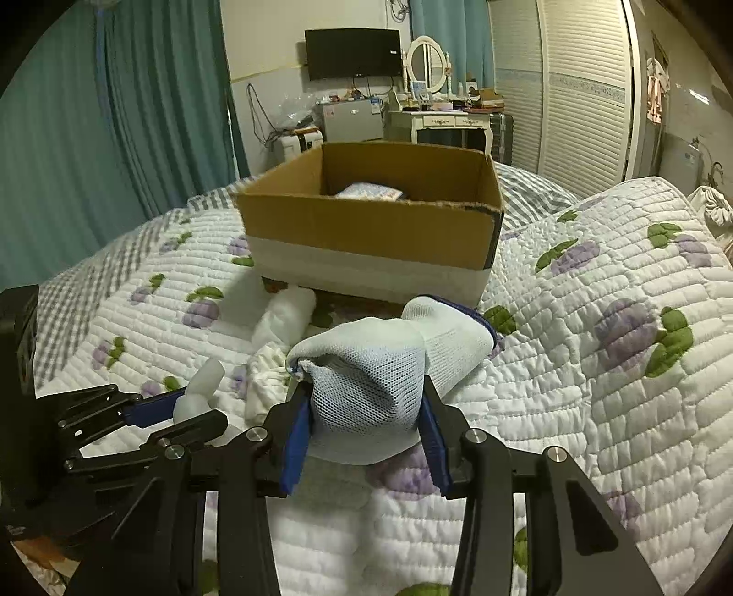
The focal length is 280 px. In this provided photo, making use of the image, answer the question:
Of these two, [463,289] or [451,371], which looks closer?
[451,371]

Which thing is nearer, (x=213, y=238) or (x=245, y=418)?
(x=245, y=418)

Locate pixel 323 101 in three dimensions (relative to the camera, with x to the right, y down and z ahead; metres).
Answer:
(-0.277, -1.345, 1.465)

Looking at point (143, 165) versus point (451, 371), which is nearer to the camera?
point (451, 371)

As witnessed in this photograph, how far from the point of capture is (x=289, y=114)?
4.717ft

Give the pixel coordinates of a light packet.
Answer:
(369, 191)

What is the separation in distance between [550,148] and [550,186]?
2.021 m

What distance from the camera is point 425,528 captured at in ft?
0.366

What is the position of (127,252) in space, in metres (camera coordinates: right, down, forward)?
(-0.424, -0.098, 0.363)

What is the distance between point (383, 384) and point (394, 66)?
2.382 metres

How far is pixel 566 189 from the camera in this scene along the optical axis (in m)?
1.693

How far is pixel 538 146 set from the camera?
1763 mm

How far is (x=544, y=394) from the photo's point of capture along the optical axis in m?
0.134

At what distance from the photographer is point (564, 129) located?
56.72 inches

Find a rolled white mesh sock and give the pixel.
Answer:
(371, 376)

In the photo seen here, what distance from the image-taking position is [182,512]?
4.4 centimetres

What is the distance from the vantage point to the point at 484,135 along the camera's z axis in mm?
1812

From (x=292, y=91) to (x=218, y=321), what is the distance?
202.0 centimetres

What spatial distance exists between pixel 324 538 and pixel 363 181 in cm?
37.0

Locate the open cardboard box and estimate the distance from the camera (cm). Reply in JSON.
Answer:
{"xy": [367, 220], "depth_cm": 18.8}

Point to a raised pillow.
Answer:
(632, 275)
